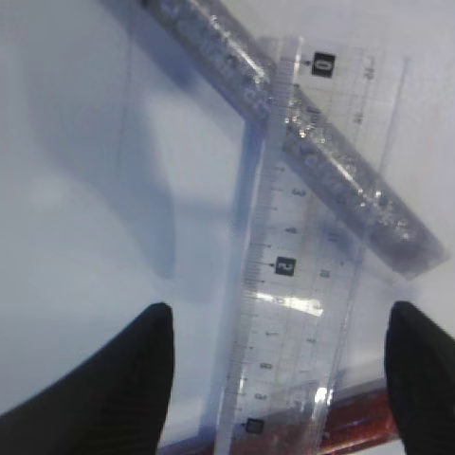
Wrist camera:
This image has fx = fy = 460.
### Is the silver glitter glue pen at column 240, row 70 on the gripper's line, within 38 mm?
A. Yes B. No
B

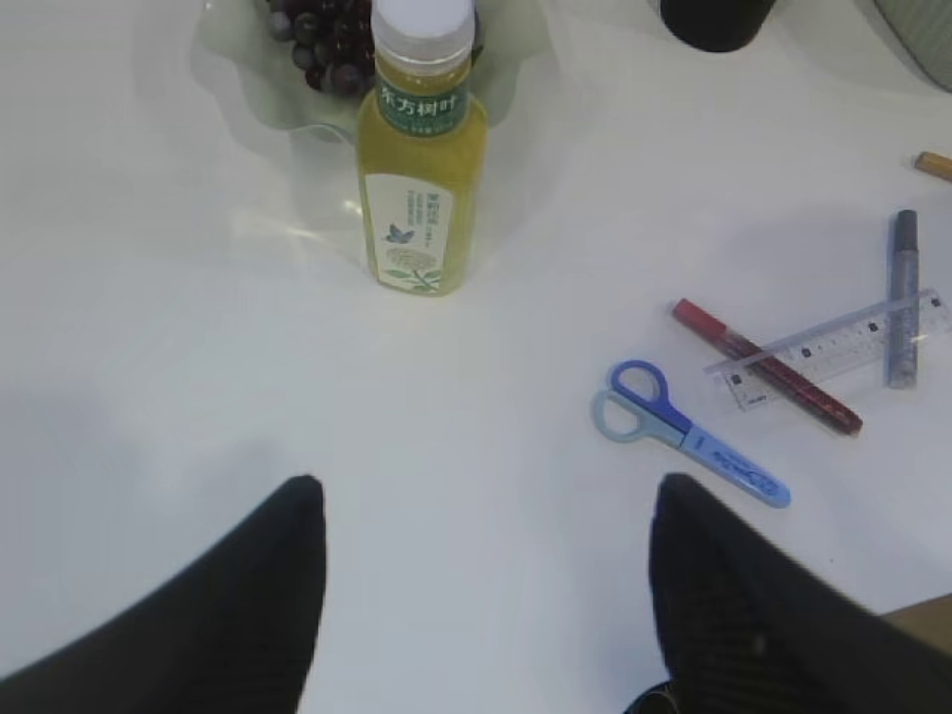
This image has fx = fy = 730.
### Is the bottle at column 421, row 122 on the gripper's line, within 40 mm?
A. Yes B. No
B

